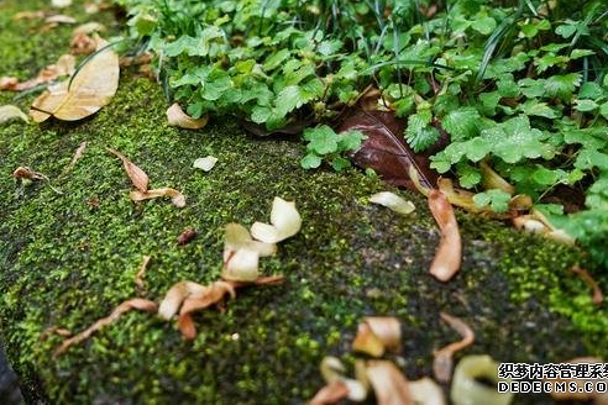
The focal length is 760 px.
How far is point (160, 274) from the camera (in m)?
0.438
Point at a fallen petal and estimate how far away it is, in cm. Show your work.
Pixel: (446, 237)
Edge pixels: (440, 192), (449, 279)
Apparent size = √((449 − 440)² + (279 − 192)²) = 87 px
Real size ≈ 5.1 cm
Distance = focal length × real size / apparent size = 760 × 5.1 / 87 = 44.6 cm
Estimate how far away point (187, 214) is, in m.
0.478
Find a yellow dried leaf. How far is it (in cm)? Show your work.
Pixel: (80, 90)
Edge pixels: (35, 120), (118, 64)
Apparent size = √((118 − 35)² + (120 − 64)²) = 100 px
Real size ≈ 8.0 cm
Distance = focal length × real size / apparent size = 760 × 8.0 / 100 = 60.8 cm
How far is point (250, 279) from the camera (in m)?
0.423
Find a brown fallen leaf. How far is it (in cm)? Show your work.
Pixel: (108, 321)
Edge pixels: (54, 352), (150, 300)
Apparent size = √((150 − 54)² + (352 − 300)²) = 109 px
Real size ≈ 6.0 cm
Distance = focal length × real size / apparent size = 760 × 6.0 / 109 = 41.8 cm
